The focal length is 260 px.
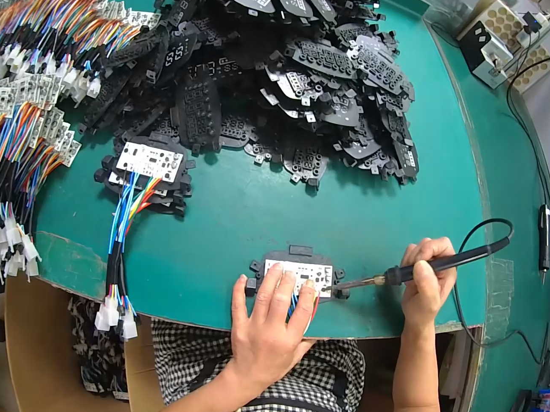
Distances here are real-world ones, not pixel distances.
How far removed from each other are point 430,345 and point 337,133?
0.32 metres

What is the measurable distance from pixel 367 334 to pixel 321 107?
297 millimetres

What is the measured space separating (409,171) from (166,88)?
388 millimetres

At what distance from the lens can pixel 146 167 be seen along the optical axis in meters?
0.28

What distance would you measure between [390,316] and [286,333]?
157 mm

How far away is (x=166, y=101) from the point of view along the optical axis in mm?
327

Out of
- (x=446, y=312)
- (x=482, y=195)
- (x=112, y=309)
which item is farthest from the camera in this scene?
(x=482, y=195)

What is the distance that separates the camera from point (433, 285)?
21.5cm

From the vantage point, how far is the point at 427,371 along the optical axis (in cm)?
25.2

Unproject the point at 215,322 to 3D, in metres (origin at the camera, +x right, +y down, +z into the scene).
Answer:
(-0.069, 0.131, 0.269)

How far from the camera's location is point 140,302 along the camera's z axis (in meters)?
0.26

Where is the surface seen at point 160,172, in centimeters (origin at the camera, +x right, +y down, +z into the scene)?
(-13.4, -3.9, 28.2)

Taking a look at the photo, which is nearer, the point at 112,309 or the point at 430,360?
the point at 112,309

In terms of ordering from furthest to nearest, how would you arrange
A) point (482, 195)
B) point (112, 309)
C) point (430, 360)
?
1. point (482, 195)
2. point (430, 360)
3. point (112, 309)

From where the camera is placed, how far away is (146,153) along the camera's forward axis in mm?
284

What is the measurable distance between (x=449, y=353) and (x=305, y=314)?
0.79 m

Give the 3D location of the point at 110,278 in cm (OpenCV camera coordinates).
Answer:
(-18.3, 7.9, 24.0)

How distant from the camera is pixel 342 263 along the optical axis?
318mm

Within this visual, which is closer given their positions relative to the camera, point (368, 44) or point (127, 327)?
point (127, 327)

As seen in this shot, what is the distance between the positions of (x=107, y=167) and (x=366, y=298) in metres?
0.37

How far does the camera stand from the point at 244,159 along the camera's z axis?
338 mm

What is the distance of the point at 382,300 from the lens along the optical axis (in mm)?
311
